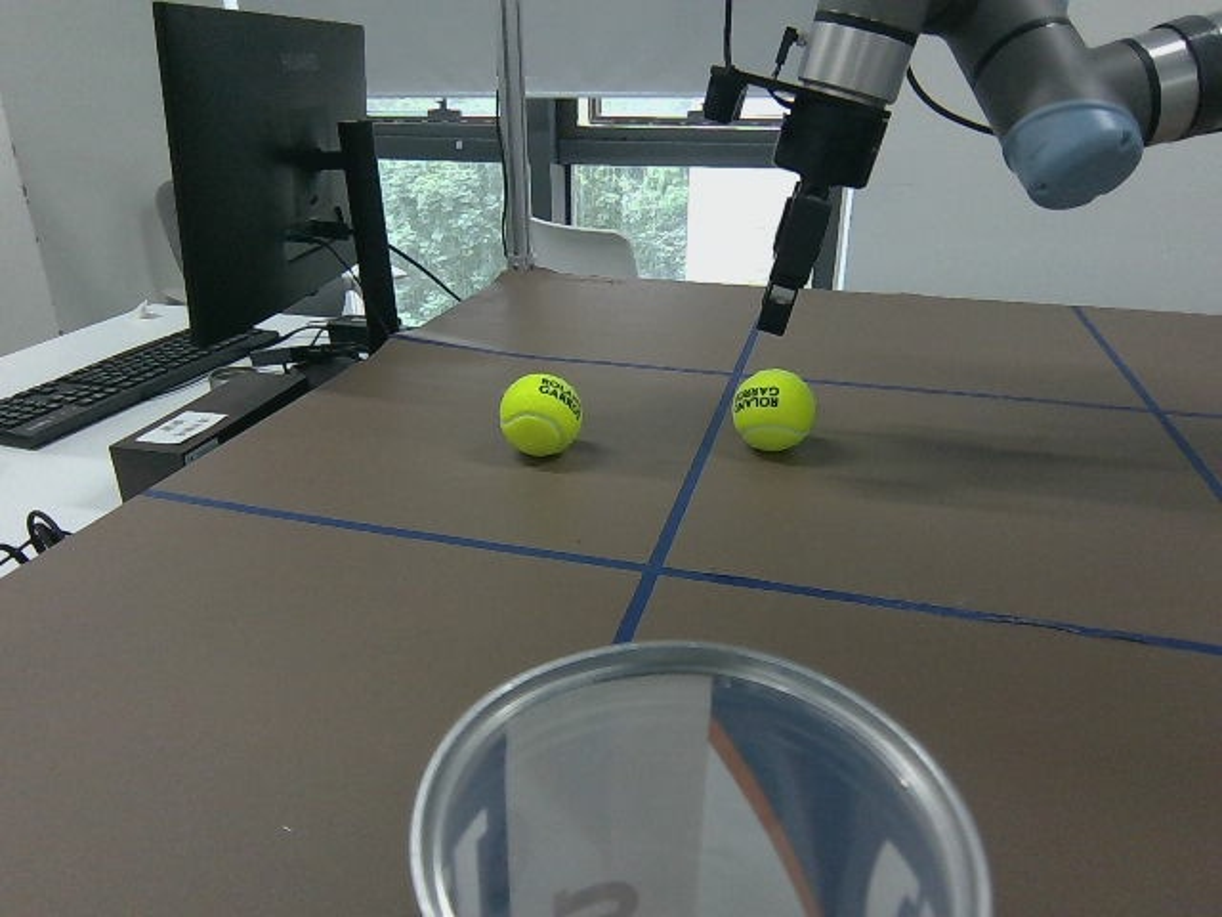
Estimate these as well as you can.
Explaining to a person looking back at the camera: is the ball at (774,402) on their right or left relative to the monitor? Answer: left
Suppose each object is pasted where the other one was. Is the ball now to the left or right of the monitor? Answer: left
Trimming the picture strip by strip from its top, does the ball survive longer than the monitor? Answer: yes
